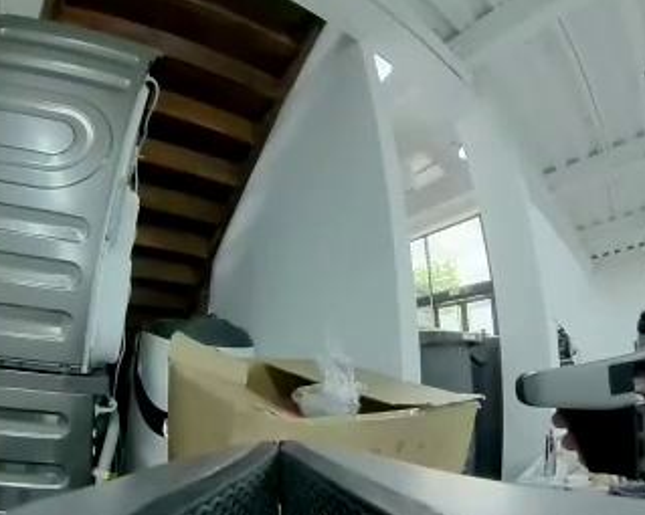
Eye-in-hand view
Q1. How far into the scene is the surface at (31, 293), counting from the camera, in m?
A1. It's 0.384 meters away.

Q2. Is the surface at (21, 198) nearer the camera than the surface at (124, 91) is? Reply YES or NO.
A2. YES

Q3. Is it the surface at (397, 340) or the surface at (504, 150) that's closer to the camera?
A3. the surface at (397, 340)

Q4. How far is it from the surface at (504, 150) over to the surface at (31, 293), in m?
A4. Somewhere around 2.093 meters.

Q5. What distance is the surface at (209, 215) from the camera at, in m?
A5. About 1.835 meters.

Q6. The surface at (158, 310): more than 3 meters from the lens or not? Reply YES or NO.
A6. NO

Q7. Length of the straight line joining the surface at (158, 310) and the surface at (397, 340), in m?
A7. I get 1.839 meters.

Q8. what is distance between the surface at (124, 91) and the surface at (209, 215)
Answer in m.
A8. Estimated: 1.261 meters.

